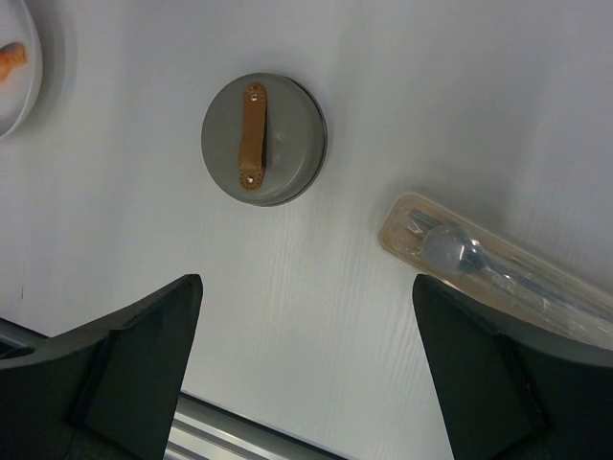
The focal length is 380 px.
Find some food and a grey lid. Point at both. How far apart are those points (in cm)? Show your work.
Food: pixel (17, 57), depth ≈ 38.2 cm
Grey lid: pixel (294, 120), depth ≈ 28.9 cm
Gap across the image ≈ 30.4 cm
Depth gap = 38.2 - 28.9 = 9.3 cm
Total distance = √(gap across the image² + depth gap²) = √(30.4² + 9.3²) = 31.8 cm
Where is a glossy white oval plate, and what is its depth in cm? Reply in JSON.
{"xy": [20, 88], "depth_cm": 39.4}
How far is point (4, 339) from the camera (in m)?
0.457
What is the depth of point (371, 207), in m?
0.301
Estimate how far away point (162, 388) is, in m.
0.110
